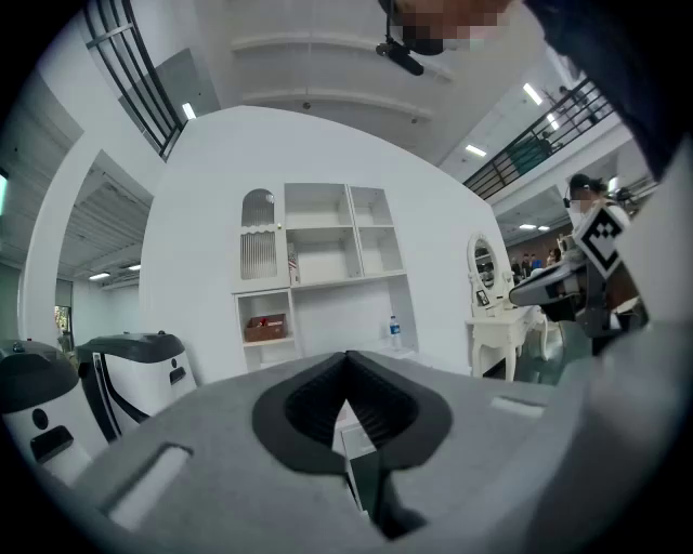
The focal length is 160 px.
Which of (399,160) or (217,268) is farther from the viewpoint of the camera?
(399,160)

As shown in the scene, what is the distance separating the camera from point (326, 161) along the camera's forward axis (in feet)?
4.310

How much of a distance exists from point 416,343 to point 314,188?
1.191 meters

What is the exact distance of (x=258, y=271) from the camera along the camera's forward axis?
758mm

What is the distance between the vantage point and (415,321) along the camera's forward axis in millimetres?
947

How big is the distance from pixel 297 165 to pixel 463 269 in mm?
1844

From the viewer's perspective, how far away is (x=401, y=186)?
4.735 ft

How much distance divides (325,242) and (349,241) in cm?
19.7

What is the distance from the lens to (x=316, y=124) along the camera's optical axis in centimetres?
142.0

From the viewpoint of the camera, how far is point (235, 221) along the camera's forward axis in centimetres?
76.6

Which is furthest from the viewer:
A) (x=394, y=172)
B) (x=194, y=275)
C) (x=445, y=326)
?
(x=394, y=172)

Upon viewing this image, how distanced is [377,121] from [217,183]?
13.231 ft

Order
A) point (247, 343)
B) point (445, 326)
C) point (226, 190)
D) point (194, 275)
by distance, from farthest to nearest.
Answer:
point (445, 326), point (226, 190), point (194, 275), point (247, 343)

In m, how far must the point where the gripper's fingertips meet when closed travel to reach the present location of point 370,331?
1.096

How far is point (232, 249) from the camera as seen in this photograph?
2.417 ft

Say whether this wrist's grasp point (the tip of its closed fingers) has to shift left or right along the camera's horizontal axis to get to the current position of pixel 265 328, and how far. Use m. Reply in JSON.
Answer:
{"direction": "left", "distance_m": 0.404}

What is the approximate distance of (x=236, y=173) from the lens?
111.0 cm

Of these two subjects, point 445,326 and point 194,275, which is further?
point 445,326

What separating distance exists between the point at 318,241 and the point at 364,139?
1.402 m

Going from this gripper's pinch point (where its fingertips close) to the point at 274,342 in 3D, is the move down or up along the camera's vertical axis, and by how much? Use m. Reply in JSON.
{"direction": "down", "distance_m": 0.285}

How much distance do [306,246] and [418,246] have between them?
3.023 ft

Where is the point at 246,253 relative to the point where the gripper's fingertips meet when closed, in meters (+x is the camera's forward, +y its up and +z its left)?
(0.648, 0.151, 0.515)

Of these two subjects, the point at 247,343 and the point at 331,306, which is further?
the point at 331,306

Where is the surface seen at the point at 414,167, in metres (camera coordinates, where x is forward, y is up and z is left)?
(1.582, 1.194, -0.767)

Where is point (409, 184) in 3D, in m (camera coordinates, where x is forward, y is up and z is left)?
(1.484, 0.898, -0.647)

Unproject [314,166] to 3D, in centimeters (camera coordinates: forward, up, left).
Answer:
(127.4, 93.7, 27.4)

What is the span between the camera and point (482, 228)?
1657 millimetres
